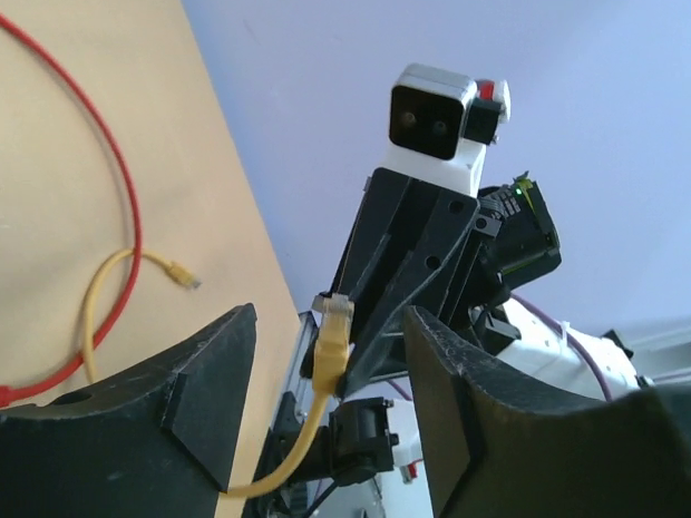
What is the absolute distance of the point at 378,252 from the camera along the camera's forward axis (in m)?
0.225

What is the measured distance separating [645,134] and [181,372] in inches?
32.50

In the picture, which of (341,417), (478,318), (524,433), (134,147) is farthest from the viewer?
(341,417)

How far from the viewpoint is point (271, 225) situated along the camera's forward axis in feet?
2.493

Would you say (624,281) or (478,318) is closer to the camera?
(478,318)

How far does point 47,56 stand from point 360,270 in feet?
0.962

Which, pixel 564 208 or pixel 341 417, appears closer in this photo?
pixel 341 417

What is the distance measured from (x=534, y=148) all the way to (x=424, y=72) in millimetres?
544

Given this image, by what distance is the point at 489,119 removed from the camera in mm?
243

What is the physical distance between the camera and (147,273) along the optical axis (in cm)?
38.1

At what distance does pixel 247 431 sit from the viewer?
48.7 centimetres

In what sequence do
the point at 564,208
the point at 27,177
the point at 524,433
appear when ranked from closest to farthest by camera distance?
the point at 524,433 < the point at 27,177 < the point at 564,208

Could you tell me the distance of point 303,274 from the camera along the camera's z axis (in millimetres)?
802

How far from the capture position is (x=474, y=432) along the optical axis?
2.73 inches

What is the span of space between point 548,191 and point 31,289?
726mm

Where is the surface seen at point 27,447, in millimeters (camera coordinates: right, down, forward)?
(-35, 21, 47)

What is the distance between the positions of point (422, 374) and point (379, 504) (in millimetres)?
855

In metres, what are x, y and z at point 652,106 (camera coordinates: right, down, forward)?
(0.478, -0.238, 0.675)

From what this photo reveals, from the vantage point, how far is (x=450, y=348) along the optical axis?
101 millimetres

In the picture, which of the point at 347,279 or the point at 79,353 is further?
the point at 79,353

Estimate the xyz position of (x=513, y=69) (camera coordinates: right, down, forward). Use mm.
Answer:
(252, -285, 655)

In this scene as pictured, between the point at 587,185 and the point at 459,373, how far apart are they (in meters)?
0.766

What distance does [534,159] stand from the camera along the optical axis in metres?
0.713
